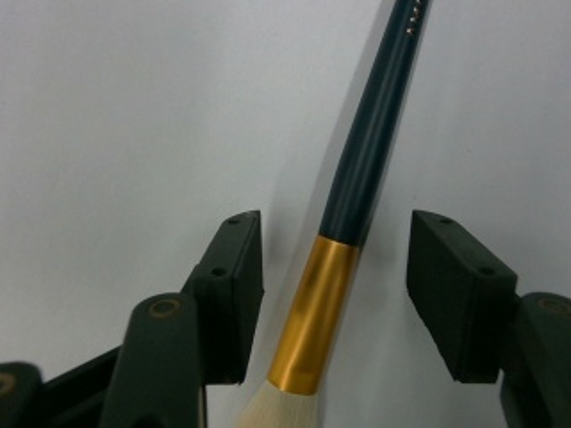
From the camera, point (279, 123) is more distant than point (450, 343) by 41 millimetres.
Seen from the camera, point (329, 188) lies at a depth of 115 millimetres.
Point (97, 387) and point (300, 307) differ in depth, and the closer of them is point (97, 387).
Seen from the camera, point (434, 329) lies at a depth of 82 millimetres.
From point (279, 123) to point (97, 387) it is 81 millimetres.
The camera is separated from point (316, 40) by 113 millimetres.
